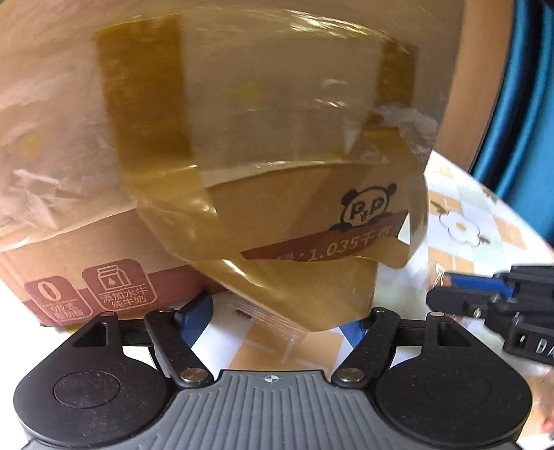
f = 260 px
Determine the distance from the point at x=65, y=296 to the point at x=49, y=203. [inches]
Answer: 2.3
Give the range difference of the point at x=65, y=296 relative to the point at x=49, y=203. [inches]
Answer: 1.1
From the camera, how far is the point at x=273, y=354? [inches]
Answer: 5.1
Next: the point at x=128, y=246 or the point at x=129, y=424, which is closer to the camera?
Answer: point at x=129, y=424
